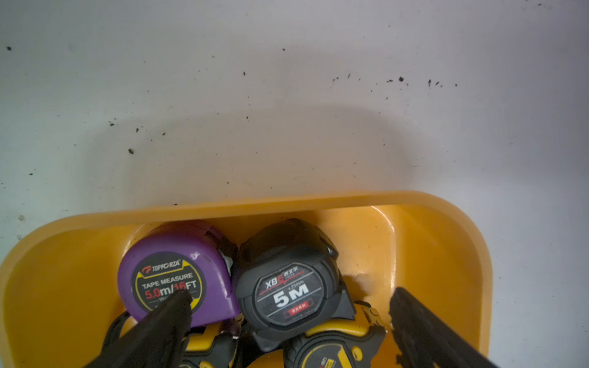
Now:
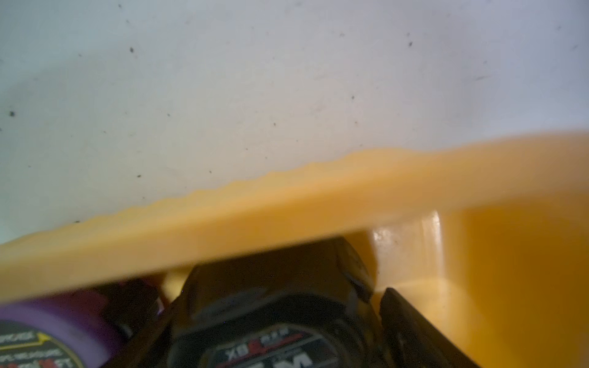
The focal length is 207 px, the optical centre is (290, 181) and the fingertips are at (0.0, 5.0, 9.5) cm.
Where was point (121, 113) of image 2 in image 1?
[229, 146]
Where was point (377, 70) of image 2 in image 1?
[367, 153]
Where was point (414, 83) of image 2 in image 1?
[385, 162]
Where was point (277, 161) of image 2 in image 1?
[310, 188]
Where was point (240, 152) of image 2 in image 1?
[291, 180]
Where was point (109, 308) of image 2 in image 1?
[219, 247]
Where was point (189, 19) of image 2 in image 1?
[280, 109]
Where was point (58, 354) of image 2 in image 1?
[190, 276]
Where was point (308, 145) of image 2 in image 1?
[328, 183]
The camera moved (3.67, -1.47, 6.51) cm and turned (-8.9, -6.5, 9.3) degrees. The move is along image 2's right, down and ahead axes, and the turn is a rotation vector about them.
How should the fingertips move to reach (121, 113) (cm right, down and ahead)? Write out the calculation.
Same point in image 1: (229, 146)
Lens distortion: small
Without the rotation = (229, 146) rotated by (8.9, 6.5, -9.3) degrees = (245, 122)
Disparity in x = 245 - 121 = 124 px
Pixels from centre = 245 - 290 = -45 px
Depth = (focal length * move right - pixels from centre * move ahead) / disparity = (207 * 3.67 - (-45) * 6.51) / 124 = (759.69 - (-292.95)) / 124 = 1052.64 / 124 = 8.5 cm
Right of the camera ~ -7.0 cm
Down from the camera ~ -2.6 cm
Offset = (right, down, depth) - fingertips = (-7.0, -2.6, 8.5) - (0.0, 5.0, 9.5) = (-7.0, -7.6, -1.0) cm
Would the fingertips close on that exact spot? no
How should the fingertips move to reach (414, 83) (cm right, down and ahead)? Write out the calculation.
Same point in image 1: (385, 162)
Lens distortion: small, but non-square pixels can throw off triangulation
Depth by eye ~ 7.9 cm
Right of the camera ~ 4.7 cm
Down from the camera ~ -3.5 cm
Offset = (right, down, depth) - fingertips = (4.7, -3.5, 7.9) - (0.0, 5.0, 9.5) = (4.7, -8.5, -1.6) cm
Would the fingertips close on that exact spot? no
